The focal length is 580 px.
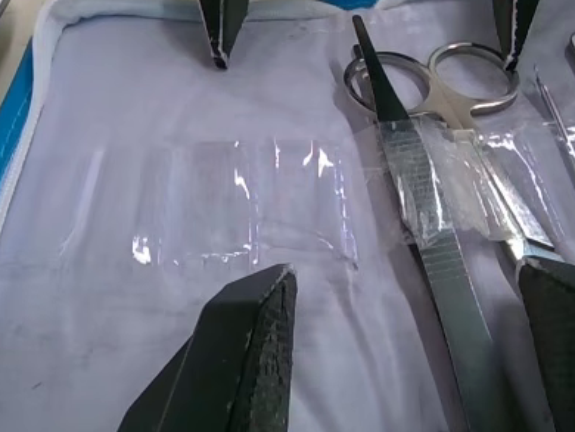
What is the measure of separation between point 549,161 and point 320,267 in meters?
0.056

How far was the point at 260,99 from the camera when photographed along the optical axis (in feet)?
0.479

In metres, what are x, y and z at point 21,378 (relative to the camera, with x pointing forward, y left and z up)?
(0.101, 0.044, -0.027)

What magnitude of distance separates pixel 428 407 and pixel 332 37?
103mm

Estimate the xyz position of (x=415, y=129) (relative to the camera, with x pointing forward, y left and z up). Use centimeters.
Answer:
(12.7, -2.8, 1.9)

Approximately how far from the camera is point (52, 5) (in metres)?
0.165

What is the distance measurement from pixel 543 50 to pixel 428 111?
4.0 cm

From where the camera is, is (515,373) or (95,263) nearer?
(515,373)

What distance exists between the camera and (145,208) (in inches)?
4.83

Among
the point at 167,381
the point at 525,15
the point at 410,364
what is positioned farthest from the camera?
the point at 525,15

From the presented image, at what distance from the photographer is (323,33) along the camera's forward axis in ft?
0.522

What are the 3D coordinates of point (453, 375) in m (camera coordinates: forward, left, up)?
(0.096, -0.028, -0.027)

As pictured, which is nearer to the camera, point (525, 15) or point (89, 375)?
point (89, 375)

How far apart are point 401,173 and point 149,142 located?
2.28 inches

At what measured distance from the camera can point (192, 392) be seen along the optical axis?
0.066 meters

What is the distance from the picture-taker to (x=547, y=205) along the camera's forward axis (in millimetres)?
114

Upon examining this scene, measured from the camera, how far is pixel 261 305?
3.02 inches

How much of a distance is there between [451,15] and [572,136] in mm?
53

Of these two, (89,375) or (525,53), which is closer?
(89,375)

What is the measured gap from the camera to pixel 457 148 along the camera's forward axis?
124 mm

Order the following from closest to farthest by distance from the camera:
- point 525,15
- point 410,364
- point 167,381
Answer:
point 167,381 → point 410,364 → point 525,15

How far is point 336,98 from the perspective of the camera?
0.143 m

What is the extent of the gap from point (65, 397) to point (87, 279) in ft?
0.074
